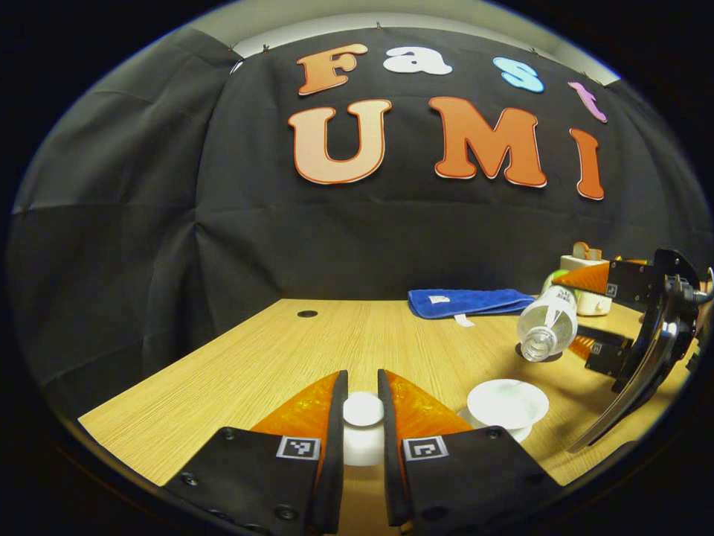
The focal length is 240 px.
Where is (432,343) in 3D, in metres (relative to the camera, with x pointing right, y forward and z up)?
(0.146, 0.424, -0.166)

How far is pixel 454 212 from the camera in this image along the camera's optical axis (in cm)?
60.5

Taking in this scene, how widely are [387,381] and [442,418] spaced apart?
0.150 feet

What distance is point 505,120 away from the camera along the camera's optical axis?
0.473 meters

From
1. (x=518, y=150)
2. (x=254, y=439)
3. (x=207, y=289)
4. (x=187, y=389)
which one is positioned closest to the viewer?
(x=254, y=439)

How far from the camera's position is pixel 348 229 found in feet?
2.190

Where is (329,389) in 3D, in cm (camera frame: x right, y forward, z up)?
(-1.6, 11.4, -7.5)

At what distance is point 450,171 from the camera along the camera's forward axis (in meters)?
0.575

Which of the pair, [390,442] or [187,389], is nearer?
[390,442]

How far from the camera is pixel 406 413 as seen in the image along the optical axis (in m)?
0.090

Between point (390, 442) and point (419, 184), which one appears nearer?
point (390, 442)

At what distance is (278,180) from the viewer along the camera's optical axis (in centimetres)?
64.0

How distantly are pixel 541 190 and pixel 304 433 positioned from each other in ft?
2.587

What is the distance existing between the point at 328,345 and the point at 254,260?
413 millimetres

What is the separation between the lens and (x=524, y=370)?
10.77 inches

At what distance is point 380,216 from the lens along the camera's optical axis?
0.645m

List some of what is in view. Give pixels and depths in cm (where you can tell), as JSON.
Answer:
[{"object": "white teacup lid", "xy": [363, 411], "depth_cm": 9.6}, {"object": "open white teacup", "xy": [506, 401]}, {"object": "wooden table", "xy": [300, 356], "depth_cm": 37.9}, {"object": "uncapped water bottle", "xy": [547, 327]}, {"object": "folded blue towel", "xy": [471, 301], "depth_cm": 58.0}, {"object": "small white box", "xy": [594, 306]}]

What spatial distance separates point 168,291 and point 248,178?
442 millimetres
